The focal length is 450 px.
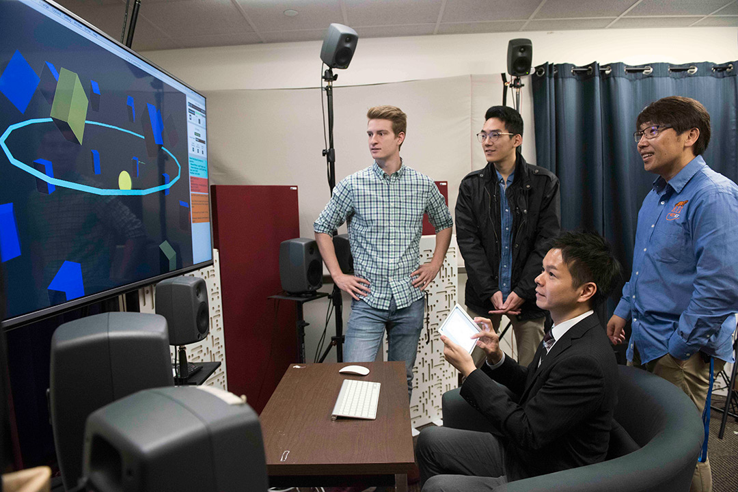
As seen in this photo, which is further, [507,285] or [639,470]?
[507,285]

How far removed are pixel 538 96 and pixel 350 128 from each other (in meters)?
1.49

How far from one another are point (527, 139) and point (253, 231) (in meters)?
2.29

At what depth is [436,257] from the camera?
2.41 m

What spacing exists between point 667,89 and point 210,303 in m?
3.65

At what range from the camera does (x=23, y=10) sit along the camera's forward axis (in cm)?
113

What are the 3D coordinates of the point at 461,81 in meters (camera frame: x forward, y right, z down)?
(3.55, 0.74, -1.31)

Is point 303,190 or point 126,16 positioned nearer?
point 126,16

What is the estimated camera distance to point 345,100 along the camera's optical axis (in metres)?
3.64

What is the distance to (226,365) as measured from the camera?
2719 mm

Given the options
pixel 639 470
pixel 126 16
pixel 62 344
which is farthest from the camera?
pixel 126 16

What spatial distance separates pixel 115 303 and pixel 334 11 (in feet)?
8.24

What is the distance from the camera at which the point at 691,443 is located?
3.75 ft

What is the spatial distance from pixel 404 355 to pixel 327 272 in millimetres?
1530

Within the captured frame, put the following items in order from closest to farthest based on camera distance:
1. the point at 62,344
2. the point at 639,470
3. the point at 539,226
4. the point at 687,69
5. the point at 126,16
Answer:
1. the point at 62,344
2. the point at 639,470
3. the point at 126,16
4. the point at 539,226
5. the point at 687,69

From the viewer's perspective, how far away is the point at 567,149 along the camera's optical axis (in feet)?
11.4

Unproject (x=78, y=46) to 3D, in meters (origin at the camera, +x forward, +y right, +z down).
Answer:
(1.32, -0.86, -0.59)

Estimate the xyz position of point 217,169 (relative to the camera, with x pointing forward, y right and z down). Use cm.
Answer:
(375, -127, -64)

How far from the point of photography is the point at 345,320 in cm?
377

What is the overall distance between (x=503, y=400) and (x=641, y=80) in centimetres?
323

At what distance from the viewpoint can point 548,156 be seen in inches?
137

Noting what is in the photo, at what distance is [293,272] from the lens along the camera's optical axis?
2.58 meters

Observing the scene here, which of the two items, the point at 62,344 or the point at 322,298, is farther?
the point at 322,298
